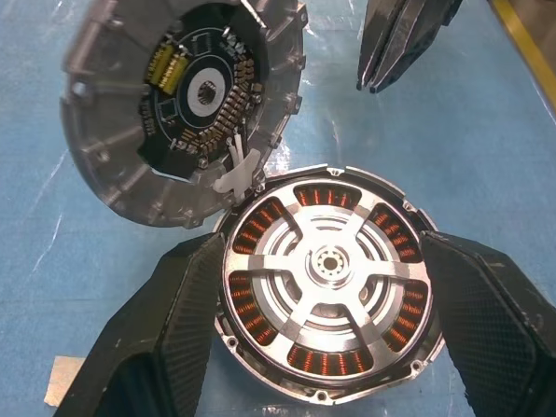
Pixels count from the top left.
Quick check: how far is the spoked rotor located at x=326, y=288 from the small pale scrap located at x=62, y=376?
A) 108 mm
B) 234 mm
A)
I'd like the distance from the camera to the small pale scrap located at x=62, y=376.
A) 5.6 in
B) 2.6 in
A)
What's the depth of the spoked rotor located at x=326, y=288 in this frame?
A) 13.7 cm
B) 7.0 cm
A)
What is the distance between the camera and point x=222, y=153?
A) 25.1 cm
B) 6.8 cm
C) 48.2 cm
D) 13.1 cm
D)
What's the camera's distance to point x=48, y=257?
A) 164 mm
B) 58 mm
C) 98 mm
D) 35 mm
A)
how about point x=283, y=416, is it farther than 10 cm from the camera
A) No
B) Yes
B)
